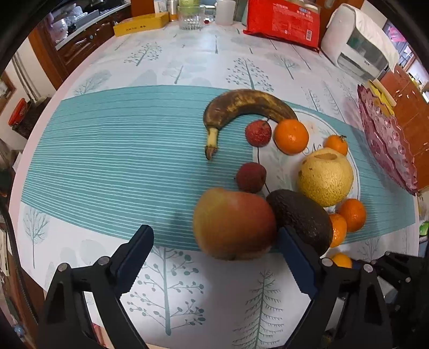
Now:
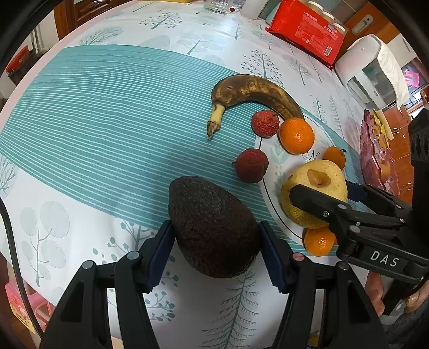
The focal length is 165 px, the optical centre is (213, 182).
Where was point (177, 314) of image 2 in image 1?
[206, 317]
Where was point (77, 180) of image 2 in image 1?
[105, 219]
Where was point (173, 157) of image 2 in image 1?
[182, 185]
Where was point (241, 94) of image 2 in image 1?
[229, 112]
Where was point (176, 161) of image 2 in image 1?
[185, 188]
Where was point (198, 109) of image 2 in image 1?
[195, 137]
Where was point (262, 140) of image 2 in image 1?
[259, 149]
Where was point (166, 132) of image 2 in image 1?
[171, 165]
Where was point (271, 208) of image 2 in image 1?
hidden
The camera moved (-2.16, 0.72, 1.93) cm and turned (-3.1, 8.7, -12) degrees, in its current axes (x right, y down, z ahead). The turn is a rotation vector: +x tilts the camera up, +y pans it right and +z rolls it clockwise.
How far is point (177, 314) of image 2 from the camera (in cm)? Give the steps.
In image 1: (206, 317)
Lens distortion: too large to triangulate
Depth ≈ 11.1 cm
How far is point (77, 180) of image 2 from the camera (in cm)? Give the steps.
In image 1: (105, 219)
Lens distortion: too large to triangulate
Depth ≈ 11.4 cm
